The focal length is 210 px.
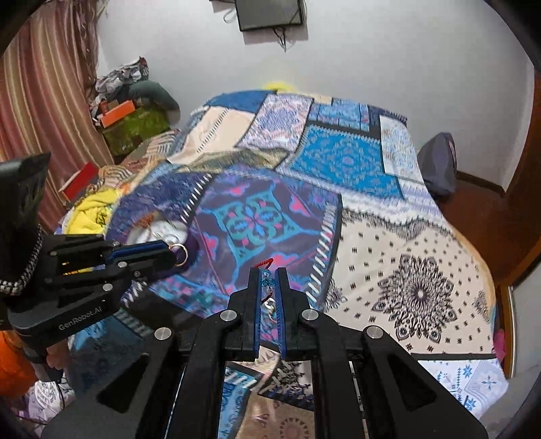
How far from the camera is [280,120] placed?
591mm

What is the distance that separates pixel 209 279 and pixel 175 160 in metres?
0.390

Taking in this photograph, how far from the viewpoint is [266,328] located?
195mm

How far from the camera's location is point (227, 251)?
0.250 meters

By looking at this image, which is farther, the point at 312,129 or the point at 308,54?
the point at 308,54

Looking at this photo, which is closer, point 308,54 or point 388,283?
point 388,283

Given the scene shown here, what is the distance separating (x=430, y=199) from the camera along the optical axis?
0.350 meters

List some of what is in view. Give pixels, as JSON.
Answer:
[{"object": "turquoise bead pendant", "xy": [267, 280]}]

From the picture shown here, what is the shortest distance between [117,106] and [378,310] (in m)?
1.763

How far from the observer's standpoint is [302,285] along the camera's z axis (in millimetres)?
219

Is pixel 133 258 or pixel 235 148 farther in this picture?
pixel 235 148

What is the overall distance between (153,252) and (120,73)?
181.0 centimetres

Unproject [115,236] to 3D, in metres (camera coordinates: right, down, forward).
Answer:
(-0.255, 0.022, 0.292)

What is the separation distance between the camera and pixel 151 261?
14.3 cm

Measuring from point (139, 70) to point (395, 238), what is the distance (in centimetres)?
193.3

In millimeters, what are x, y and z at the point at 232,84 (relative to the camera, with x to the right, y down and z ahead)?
(-226, -1003, 1251)

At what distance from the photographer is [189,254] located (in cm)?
24.6

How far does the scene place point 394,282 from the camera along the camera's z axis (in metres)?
0.175
